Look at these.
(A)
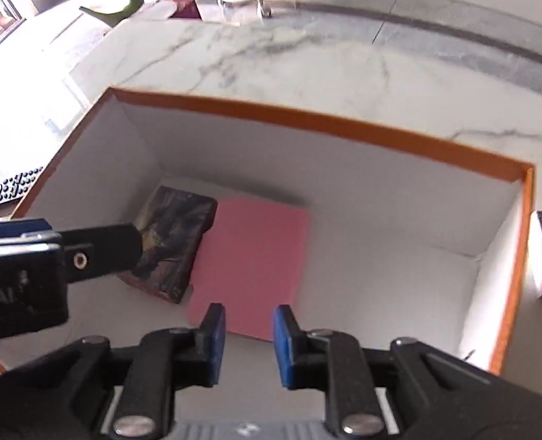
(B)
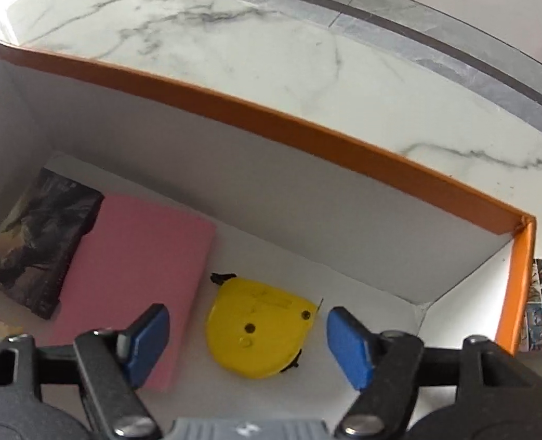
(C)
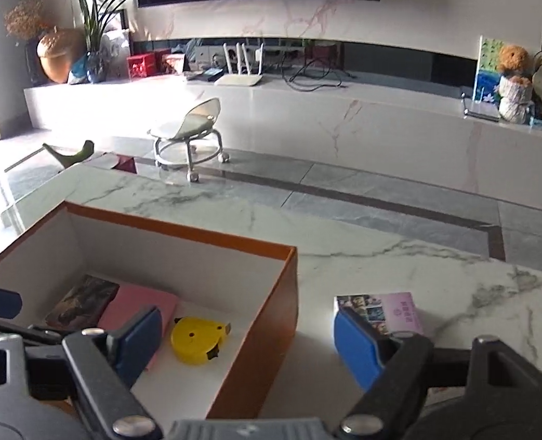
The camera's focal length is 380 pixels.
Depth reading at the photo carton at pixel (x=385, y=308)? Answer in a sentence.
The depth is 394 millimeters.
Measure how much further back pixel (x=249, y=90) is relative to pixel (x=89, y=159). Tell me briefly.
578 millimeters more distance.
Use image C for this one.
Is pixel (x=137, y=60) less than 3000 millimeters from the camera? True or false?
True
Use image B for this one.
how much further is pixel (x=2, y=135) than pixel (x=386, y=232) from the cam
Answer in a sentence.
That's about 40 millimeters.
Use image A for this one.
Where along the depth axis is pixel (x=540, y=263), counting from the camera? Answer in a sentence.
It's about 233 millimeters away.
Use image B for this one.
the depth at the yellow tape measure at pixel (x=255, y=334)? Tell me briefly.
Close to 189 millimeters.
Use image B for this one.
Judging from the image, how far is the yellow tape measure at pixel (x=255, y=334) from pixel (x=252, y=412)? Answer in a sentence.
It's about 44 millimeters.
